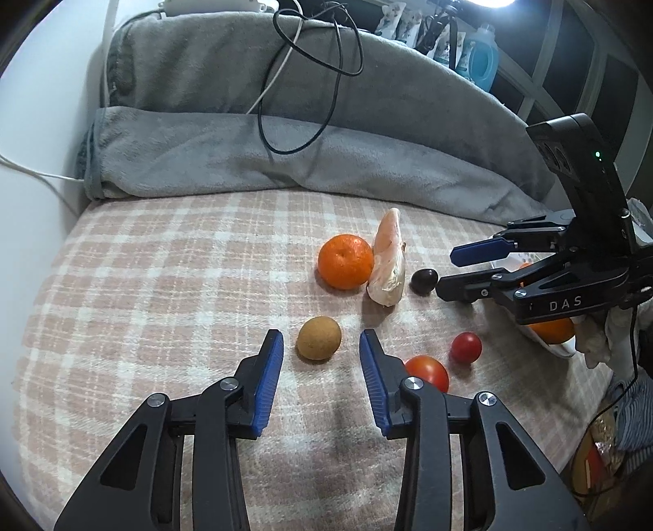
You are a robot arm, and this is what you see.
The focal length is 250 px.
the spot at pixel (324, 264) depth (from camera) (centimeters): 17.6
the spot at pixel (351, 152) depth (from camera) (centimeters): 25.1
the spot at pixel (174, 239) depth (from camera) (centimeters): 17.9
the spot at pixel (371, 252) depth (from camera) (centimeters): 18.2
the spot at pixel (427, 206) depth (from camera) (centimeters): 31.4
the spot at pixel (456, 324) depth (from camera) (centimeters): 19.1
